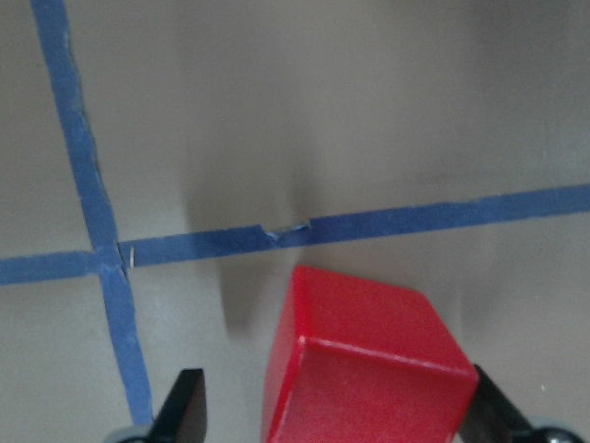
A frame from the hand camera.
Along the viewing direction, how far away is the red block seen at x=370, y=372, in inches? around 4.6 inches
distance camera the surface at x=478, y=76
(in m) around 0.143 meters
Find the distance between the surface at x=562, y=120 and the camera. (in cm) around 14.8 centimeters
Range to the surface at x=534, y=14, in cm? around 13.8 centimeters
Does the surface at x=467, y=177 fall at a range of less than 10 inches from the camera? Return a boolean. true
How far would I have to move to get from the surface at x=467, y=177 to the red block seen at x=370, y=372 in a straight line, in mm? around 75 millimeters
